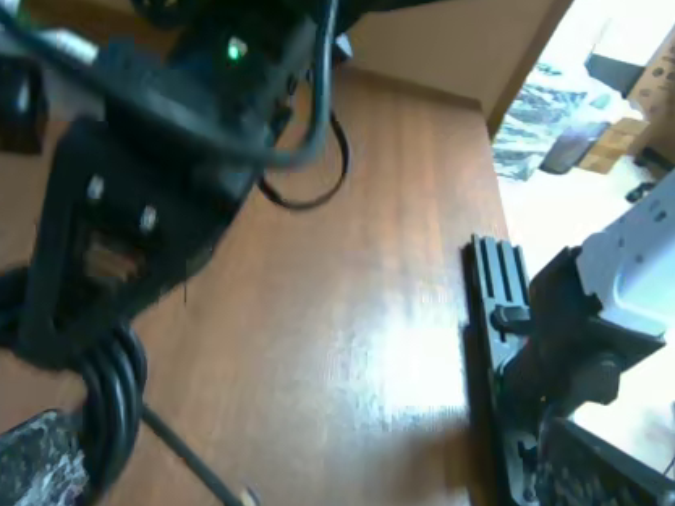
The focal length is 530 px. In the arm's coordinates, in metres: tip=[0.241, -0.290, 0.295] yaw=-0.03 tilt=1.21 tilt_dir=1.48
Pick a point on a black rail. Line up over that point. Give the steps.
Black rail: pixel (502, 338)
Going straight down, the gripper lands: below the picture
Error right in the picture ≈ 0.227 m
Error up in the picture ≈ 0.246 m
Picture right, in the arm's axes = (cos(yaw), sin(yaw)) = (cos(-0.03), sin(-0.03)) = (1.000, -0.030)
Picture up, in the arm's axes = (-sin(yaw), cos(yaw)) = (0.030, 1.000)
Move = error right × picture right + error up × picture up = 0.227 × (1.000, -0.030) + 0.246 × (0.030, 1.000) = (0.234, 0.239) m
Goal = tip + move = (0.241, -0.290) + (0.234, 0.239) = (0.475, -0.051) m
Distance to move = √(0.234² + 0.239²) = 0.334 m
Lined up to begin with (within 0.02 m)? 0.334 ≥ 0.02, so no
